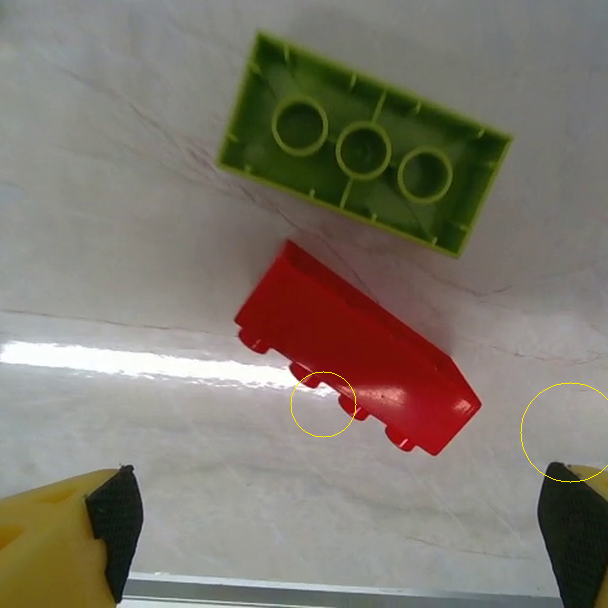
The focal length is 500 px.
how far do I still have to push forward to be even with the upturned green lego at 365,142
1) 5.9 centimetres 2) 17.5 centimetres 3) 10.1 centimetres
1
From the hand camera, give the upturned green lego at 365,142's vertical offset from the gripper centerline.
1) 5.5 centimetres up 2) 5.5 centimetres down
1
